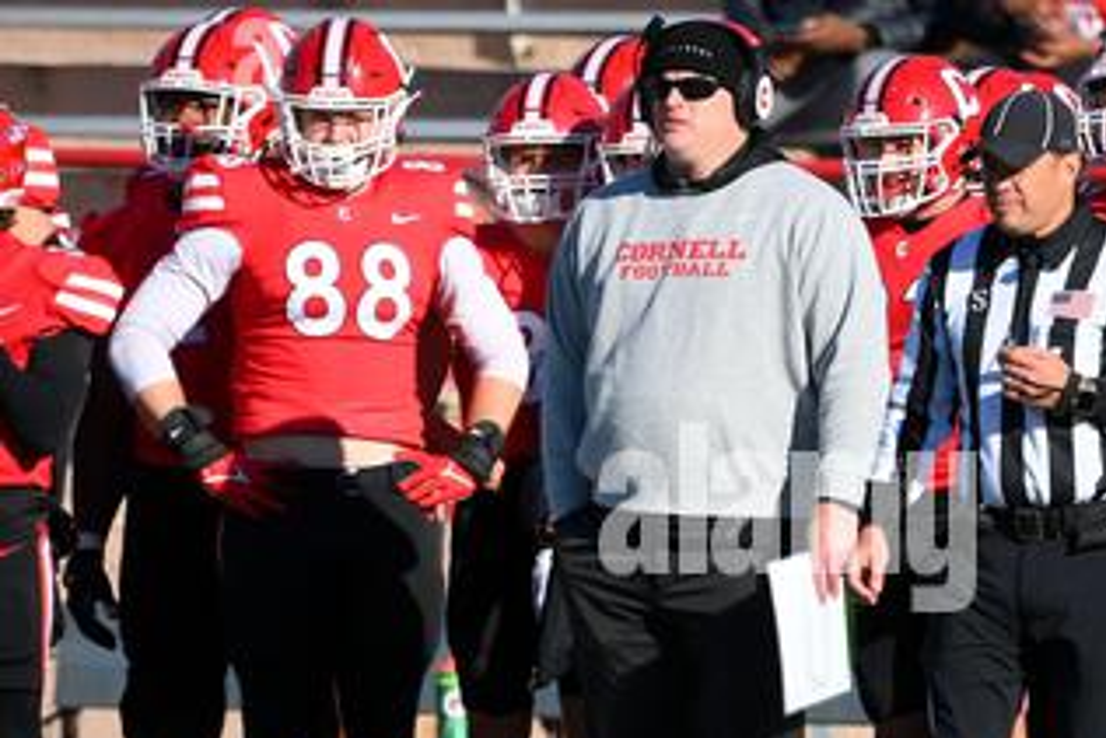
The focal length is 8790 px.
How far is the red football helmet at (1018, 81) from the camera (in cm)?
2068.0
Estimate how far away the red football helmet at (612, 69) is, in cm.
2098.4
